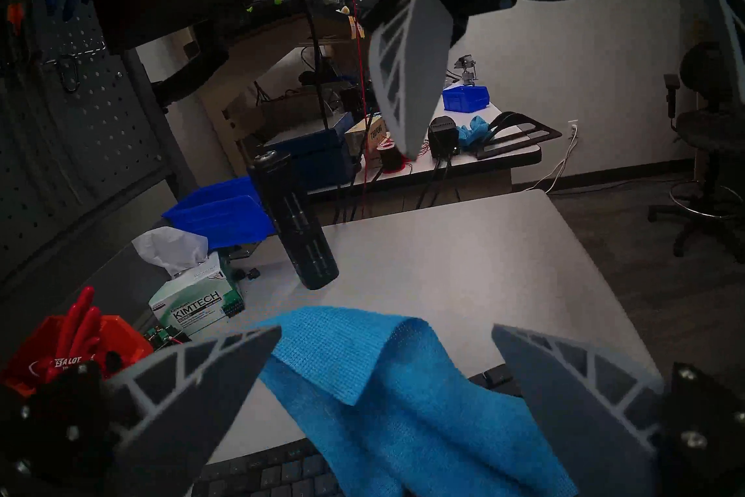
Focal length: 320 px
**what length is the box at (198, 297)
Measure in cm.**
approximately 12.4 cm

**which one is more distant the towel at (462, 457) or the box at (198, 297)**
the box

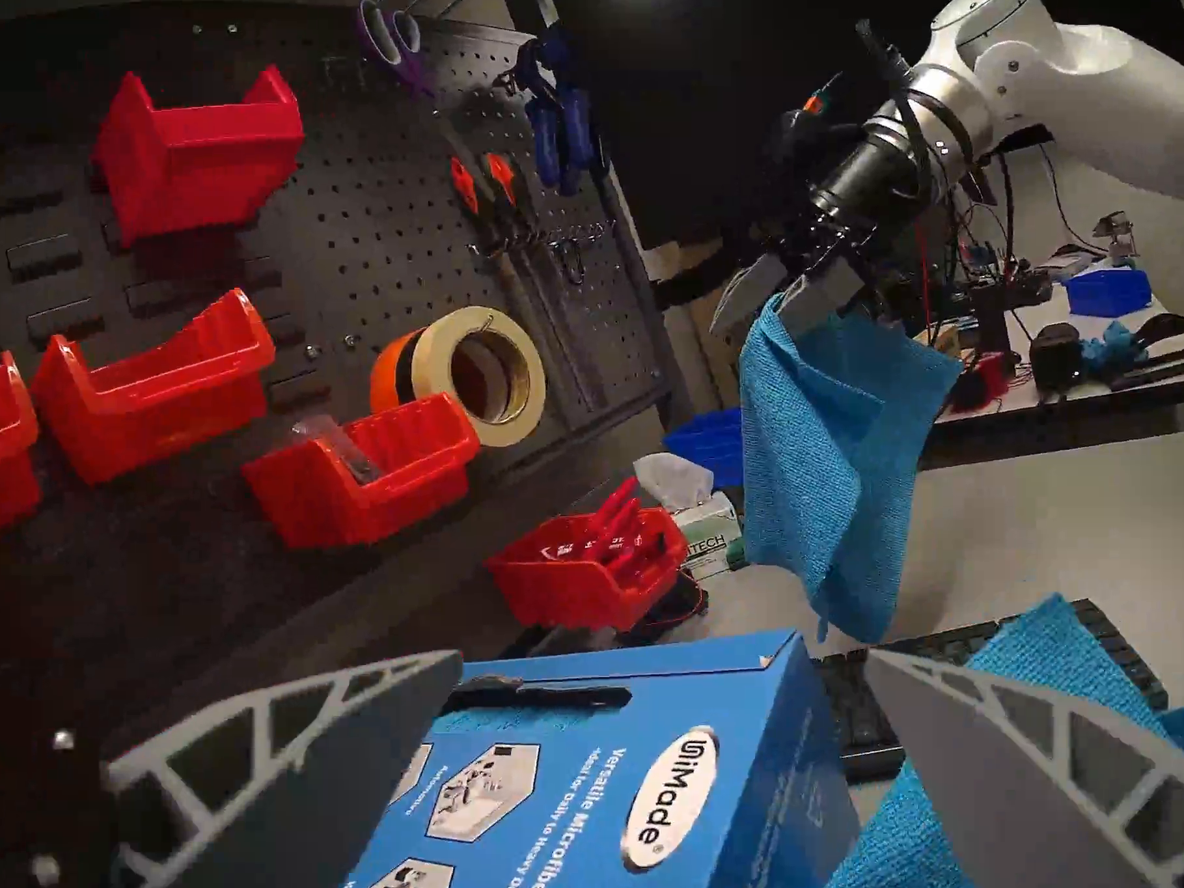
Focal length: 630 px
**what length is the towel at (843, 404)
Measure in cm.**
approximately 18.5 cm

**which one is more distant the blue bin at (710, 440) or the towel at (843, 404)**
the blue bin

